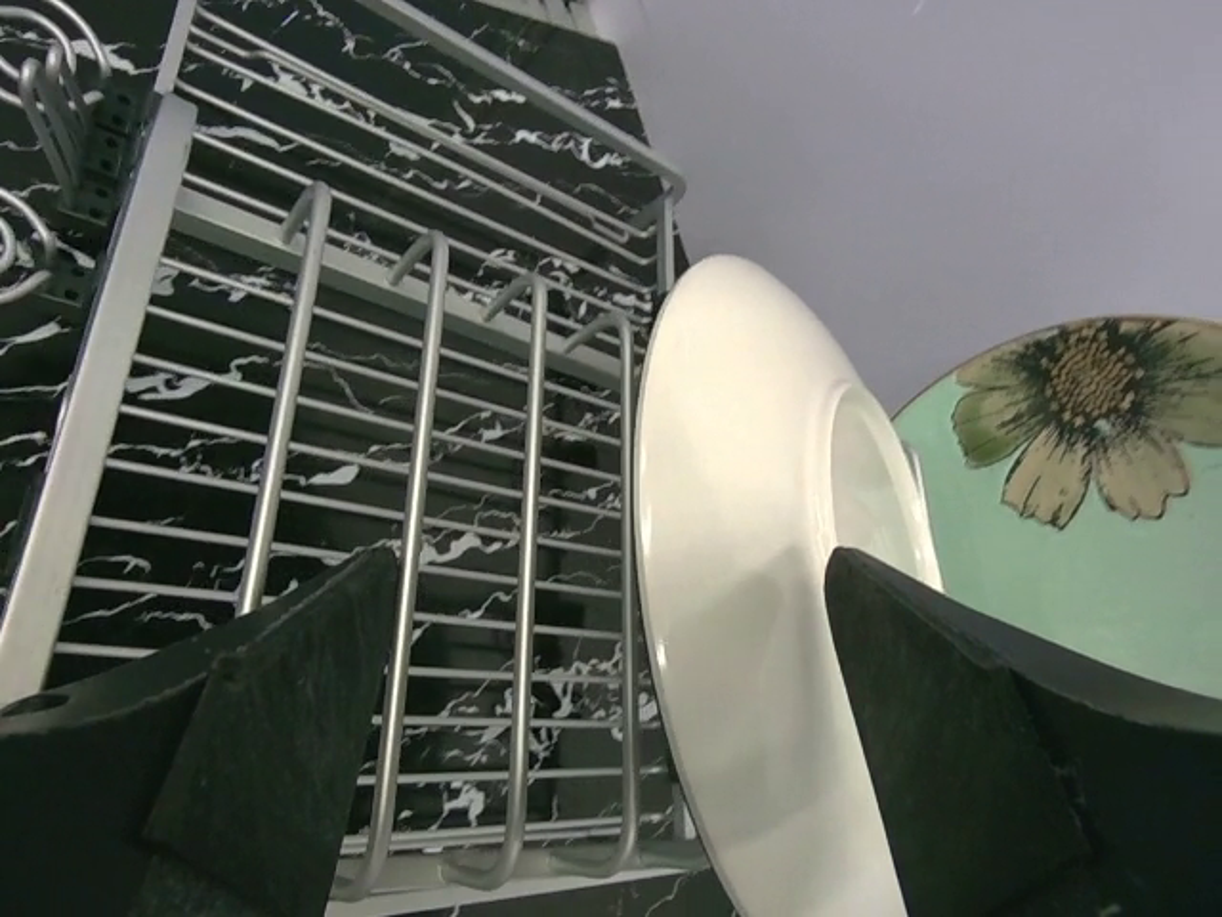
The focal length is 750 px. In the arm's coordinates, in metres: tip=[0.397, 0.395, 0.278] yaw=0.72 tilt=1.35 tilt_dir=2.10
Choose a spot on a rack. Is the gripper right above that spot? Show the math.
Rack: pixel (499, 310)
Spot straight below the gripper: (609, 564)
Offset right in the image ≈ 0.105 m, after correcting for the viewing angle (in raw pixels, the point is left of the landing spot)
Offset up in the image ≈ 0.244 m
Image right, in the arm's axes = (cos(yaw), sin(yaw)) = (cos(0.72), sin(0.72)) = (0.752, 0.659)
Image up, in the arm's axes = (-sin(yaw), cos(yaw)) = (-0.659, 0.752)
Move = offset right × image right + offset up × image up = 0.105 × (0.752, 0.659) + 0.244 × (-0.659, 0.752) = (-0.082, 0.253) m
Goal = tip + move = (0.397, 0.395) + (-0.082, 0.253) = (0.315, 0.648) m
Length of the move = √((-0.082)² + 0.253²) = 0.266 m
Lined up (within 0.02 m)? 0.266 ≥ 0.02, so no
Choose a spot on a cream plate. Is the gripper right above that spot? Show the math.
Cream plate: pixel (770, 457)
Spot straight below the gripper: (609, 564)
Offset right in the image ≈ 0.029 m
Offset up in the image ≈ 0.025 m
Image right, in the arm's axes = (cos(yaw), sin(yaw)) = (cos(0.72), sin(0.72)) = (0.752, 0.659)
Image up, in the arm's axes = (-sin(yaw), cos(yaw)) = (-0.659, 0.752)
Move = offset right × image right + offset up × image up = 0.029 × (0.752, 0.659) + 0.025 × (-0.659, 0.752) = (0.005, 0.038) m
Goal = tip + move = (0.397, 0.395) + (0.005, 0.038) = (0.402, 0.433) m
Length of the move = √(0.005² + 0.038²) = 0.038 m
Lined up (within 0.02 m)? 0.038 ≥ 0.02, so no
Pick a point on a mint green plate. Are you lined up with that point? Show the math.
Mint green plate: pixel (1066, 447)
Spot straight below the gripper: (609, 564)
Offset right in the image ≈ 0.183 m
Offset up in the image ≈ 0.069 m
Image right, in the arm's axes = (cos(yaw), sin(yaw)) = (cos(0.72), sin(0.72)) = (0.752, 0.659)
Image up, in the arm's axes = (-sin(yaw), cos(yaw)) = (-0.659, 0.752)
Move = offset right × image right + offset up × image up = 0.183 × (0.752, 0.659) + 0.069 × (-0.659, 0.752) = (0.092, 0.172) m
Goal = tip + move = (0.397, 0.395) + (0.092, 0.172) = (0.489, 0.567) m
Length of the move = √(0.092² + 0.172²) = 0.195 m
Lined up (within 0.02 m)? 0.195 ≥ 0.02, so no
